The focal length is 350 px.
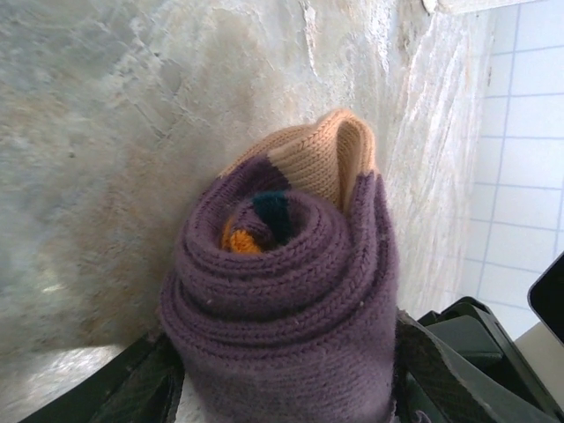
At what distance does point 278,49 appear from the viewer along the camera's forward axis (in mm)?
118

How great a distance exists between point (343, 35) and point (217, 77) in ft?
0.265

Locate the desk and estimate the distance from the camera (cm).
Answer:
[106,132], 7.5 cm

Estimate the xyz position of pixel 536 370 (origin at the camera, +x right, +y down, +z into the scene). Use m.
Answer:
(0.111, 0.068, 0.148)

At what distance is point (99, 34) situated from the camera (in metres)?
0.071

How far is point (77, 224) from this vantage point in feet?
0.238

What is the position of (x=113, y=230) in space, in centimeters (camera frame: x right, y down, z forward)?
(-3.9, 0.4, 7.9)

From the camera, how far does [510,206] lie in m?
0.556

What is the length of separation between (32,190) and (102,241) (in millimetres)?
18

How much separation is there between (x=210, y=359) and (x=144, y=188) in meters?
0.044

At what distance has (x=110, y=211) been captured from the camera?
0.078m

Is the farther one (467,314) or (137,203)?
(467,314)

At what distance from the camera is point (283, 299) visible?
6.6 cm

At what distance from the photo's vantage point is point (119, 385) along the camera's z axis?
0.060 metres

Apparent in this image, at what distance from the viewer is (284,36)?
11.9 centimetres

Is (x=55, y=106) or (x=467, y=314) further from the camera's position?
(x=467, y=314)

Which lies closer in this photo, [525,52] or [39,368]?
[39,368]

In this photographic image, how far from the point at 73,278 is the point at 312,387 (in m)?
0.055
